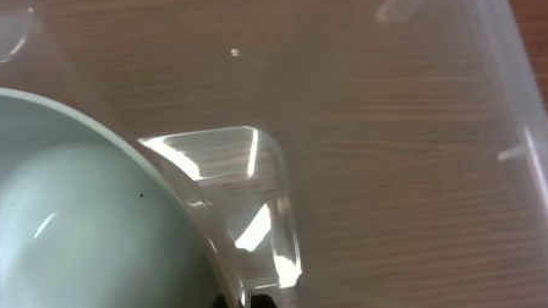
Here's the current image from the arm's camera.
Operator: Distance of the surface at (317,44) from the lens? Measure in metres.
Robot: ~0.225 m
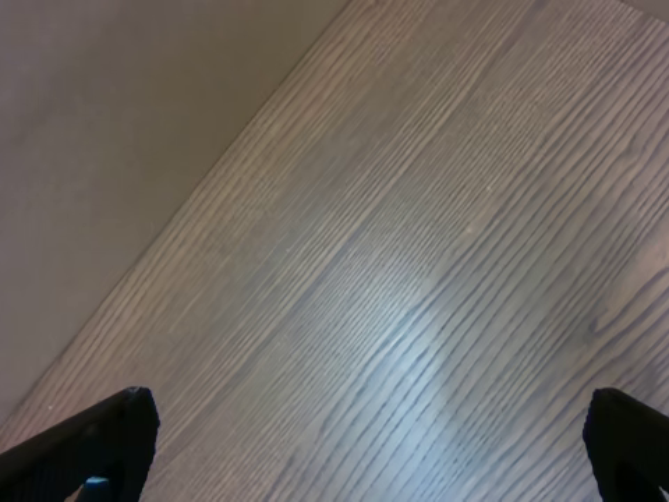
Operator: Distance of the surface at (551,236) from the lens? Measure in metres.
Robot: ~0.366 m
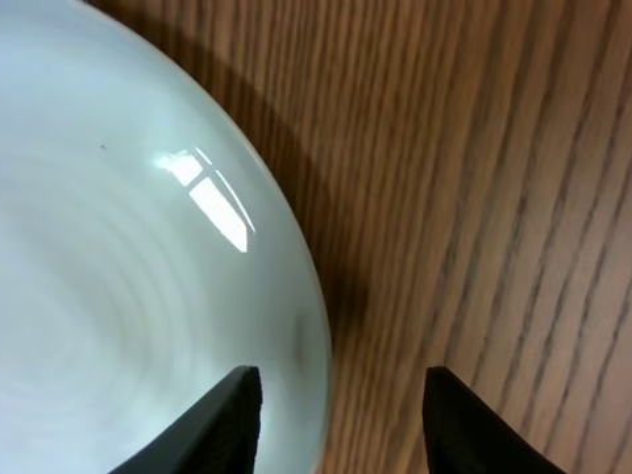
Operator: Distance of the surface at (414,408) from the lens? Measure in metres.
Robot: ~0.125 m
